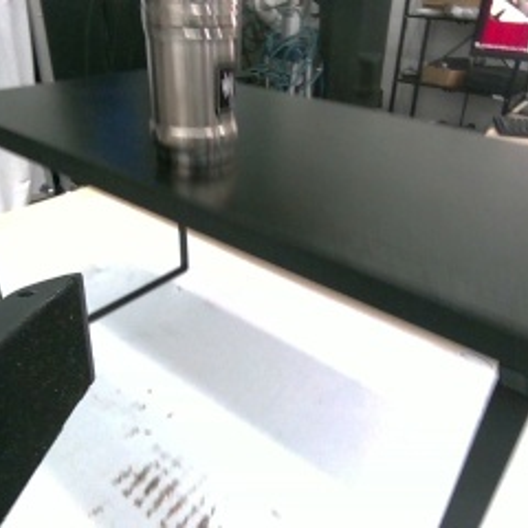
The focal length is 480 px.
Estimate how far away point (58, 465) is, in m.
0.330
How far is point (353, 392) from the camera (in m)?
0.398
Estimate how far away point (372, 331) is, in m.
0.469
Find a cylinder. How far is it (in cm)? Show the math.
Pixel: (190, 27)
Opposite edges: (150, 84), (234, 84)
Size in pixels = 234 - 150 = 84 px
True size ≈ 3.7 cm
Distance = focal length × true size / size in pixels = 480 × 3.7 / 84 = 21.1 cm
